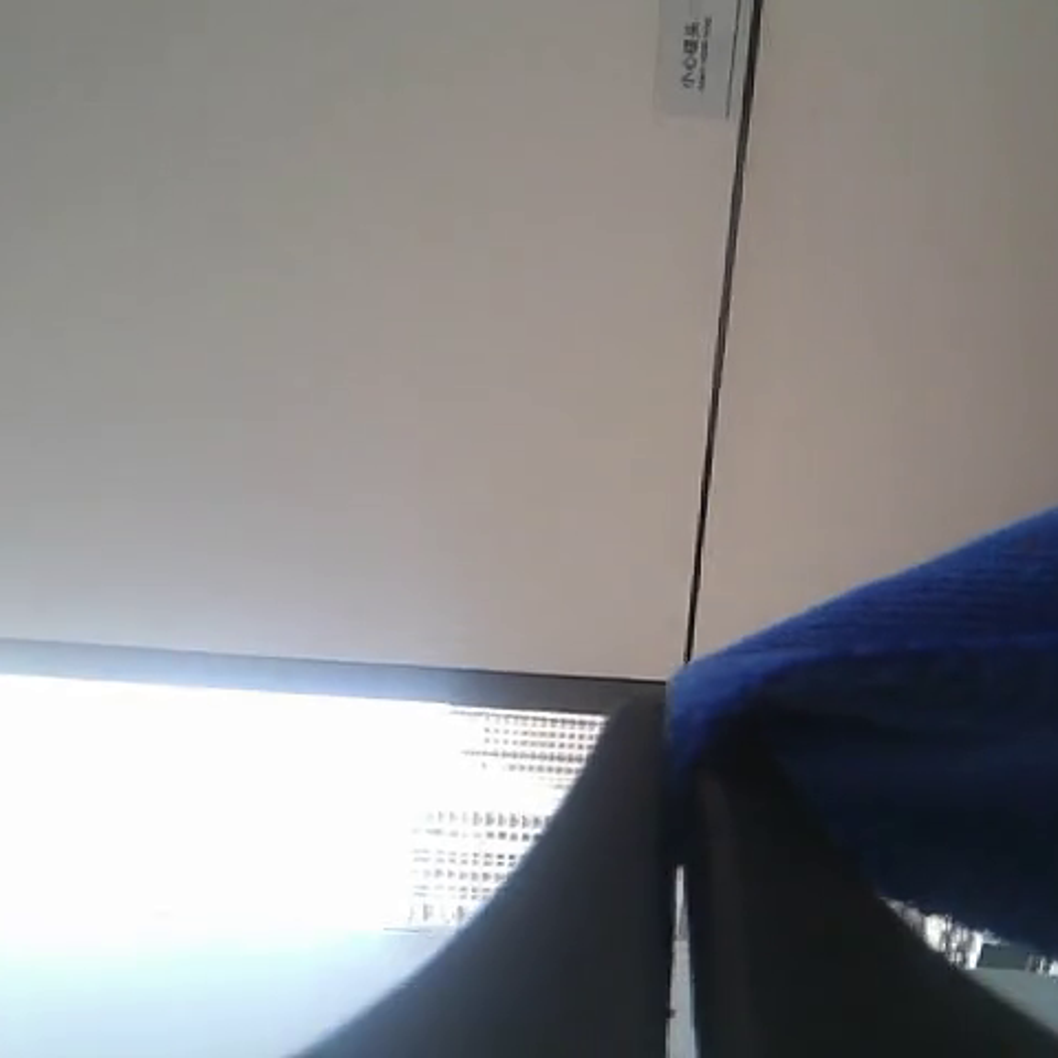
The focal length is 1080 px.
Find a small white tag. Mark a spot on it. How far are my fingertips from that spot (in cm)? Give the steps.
Where the fingertips would meet: pixel (677, 769), depth ≈ 12.0 cm
Small white tag: pixel (688, 98), depth ≈ 80.7 cm
Forward = object depth − fingertip depth = 80.7 − 12.0 = 68.7 cm
Right of the fingertips ≈ 1.8 cm
Down from the fingertips ≈ -31.5 cm
Straight-line distance = √(forward² + right² + down²) = √(68.7² + 1.8² + (-31.5)²) = 75.6 cm
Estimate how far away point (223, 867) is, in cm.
141.8
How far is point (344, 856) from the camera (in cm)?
139.9
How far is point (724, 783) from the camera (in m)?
0.093
